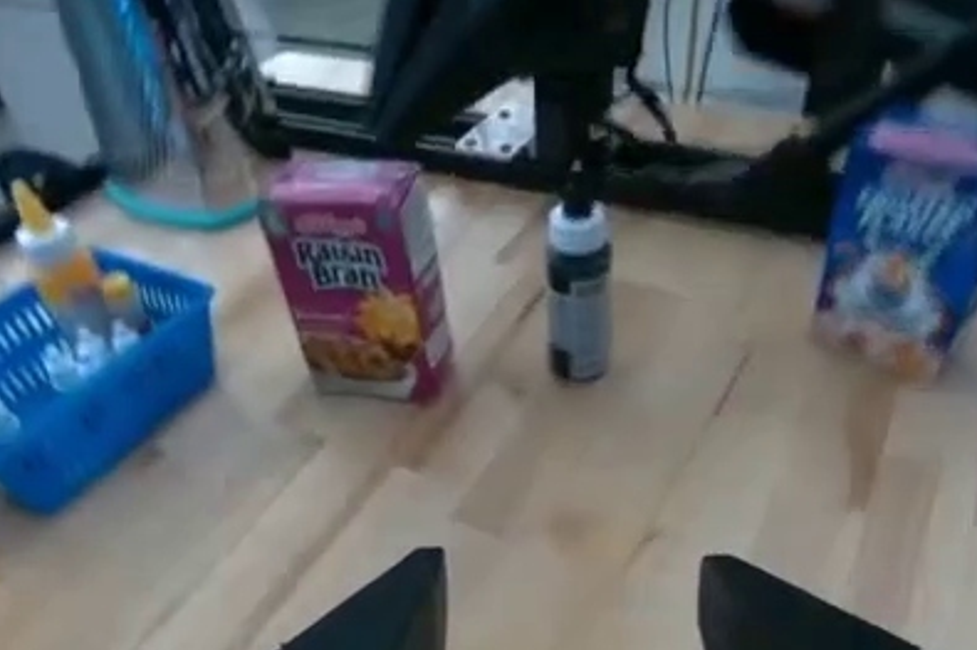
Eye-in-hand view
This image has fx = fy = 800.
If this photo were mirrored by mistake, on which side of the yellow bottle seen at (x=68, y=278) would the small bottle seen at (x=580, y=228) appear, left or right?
left
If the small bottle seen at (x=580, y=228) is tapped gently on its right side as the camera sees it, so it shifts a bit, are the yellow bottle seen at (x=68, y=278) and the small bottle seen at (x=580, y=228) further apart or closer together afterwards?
closer together
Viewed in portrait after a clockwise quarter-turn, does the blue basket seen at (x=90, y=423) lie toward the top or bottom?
top
